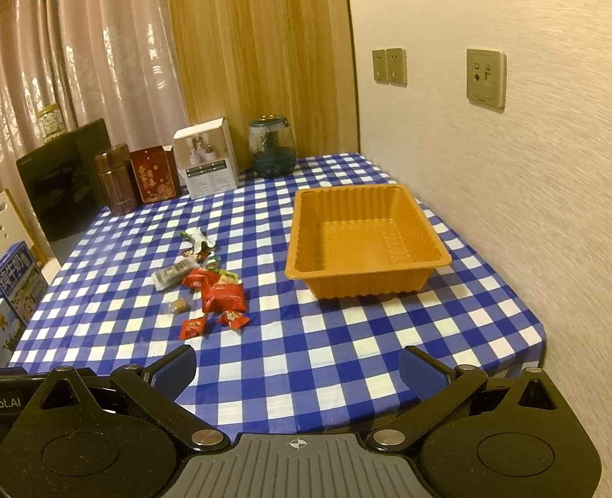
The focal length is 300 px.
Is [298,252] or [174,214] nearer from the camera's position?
[298,252]

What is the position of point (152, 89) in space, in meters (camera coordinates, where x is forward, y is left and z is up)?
(1.405, 0.839, 0.903)

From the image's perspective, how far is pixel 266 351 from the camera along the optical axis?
359 mm

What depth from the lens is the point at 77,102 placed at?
4.151 feet

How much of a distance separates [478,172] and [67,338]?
0.73 m

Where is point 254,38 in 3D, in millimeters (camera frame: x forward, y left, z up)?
(717, 139, 596)

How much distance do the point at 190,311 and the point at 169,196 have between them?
496mm

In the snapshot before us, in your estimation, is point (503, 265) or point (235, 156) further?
point (235, 156)

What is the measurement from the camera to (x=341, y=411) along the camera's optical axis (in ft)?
0.92

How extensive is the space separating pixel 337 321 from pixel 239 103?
0.71m

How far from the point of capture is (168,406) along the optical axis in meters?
0.06

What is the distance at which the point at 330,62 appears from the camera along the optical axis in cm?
79.7

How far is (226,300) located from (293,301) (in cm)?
9.4

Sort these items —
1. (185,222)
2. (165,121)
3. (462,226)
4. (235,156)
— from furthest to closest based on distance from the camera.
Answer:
(165,121) > (235,156) > (185,222) > (462,226)

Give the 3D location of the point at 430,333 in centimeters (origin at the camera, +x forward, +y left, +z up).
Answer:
(35.1, -15.4, -10.1)

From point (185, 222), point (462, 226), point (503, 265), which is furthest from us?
point (185, 222)

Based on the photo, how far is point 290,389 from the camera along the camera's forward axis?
0.31 m

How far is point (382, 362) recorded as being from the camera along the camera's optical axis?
0.33 metres

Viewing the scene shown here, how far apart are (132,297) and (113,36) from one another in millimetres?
1614

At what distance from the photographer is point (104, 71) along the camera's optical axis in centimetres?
124.5

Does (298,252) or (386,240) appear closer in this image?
(298,252)

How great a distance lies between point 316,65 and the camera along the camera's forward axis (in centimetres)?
79.5

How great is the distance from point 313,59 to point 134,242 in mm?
694
